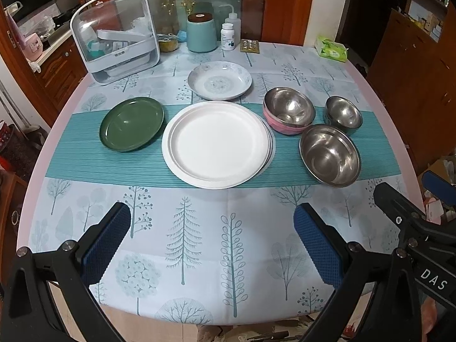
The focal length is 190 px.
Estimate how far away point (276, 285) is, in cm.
25.8
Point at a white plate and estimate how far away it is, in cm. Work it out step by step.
Position in the image: (221, 80)
Opposite edges: (187, 81), (251, 81)
Apparent size = 251 - 187 = 64 px
Physical size ≈ 18.0 cm
Depth = focal length · physical size / apparent size = 190 · 18.0 / 64 = 53.4 cm
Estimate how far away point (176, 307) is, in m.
0.244
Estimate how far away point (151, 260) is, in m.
0.293
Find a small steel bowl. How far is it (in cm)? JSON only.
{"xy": [330, 153], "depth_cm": 38.7}
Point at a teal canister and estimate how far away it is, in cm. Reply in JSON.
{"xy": [201, 34], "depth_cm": 58.5}
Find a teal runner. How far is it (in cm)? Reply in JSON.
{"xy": [81, 156], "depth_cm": 42.0}
